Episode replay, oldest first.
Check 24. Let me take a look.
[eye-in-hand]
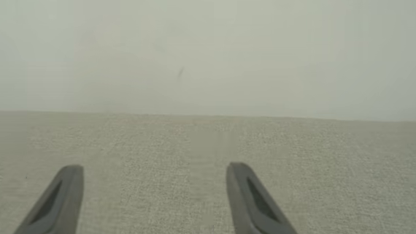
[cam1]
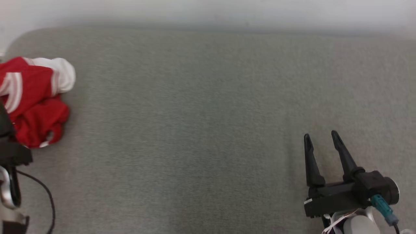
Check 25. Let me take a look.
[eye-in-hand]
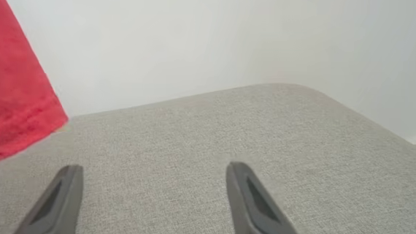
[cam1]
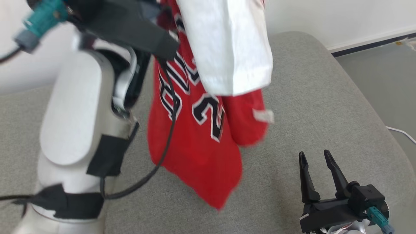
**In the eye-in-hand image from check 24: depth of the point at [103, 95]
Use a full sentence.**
The camera sees the point at [103, 95] at a depth of 57.4 centimeters.

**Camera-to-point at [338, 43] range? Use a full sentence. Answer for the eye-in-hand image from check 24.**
Measured from the camera, the point at [338, 43] is 51.1 centimeters away.

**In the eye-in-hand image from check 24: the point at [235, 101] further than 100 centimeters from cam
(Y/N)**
N

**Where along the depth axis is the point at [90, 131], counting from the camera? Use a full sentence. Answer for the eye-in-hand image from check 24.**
The point at [90, 131] has a depth from the camera of 35.3 centimeters.

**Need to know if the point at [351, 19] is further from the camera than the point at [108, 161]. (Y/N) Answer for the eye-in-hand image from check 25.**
Y

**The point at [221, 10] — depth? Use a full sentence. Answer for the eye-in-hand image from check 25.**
The z-distance from the camera to the point at [221, 10] is 64.6 centimeters.

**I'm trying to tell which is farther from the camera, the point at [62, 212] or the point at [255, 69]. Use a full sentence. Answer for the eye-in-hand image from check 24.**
Of the two, the point at [62, 212] and the point at [255, 69], the farther is the point at [255, 69].

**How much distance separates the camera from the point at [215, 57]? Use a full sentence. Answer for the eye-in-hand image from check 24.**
The distance between the camera and the point at [215, 57] comes out to 53.5 centimeters.

